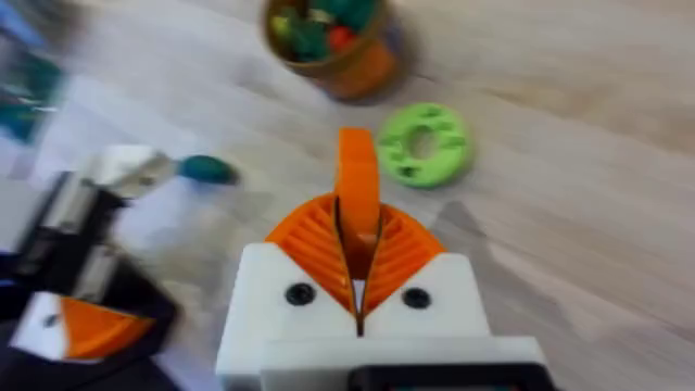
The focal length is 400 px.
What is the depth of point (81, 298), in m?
0.339
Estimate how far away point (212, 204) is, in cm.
51.4
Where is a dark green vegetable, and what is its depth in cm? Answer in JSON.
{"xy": [207, 167], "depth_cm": 49.4}
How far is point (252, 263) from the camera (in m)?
0.136
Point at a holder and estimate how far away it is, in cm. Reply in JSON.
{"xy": [121, 167], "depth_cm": 37.0}
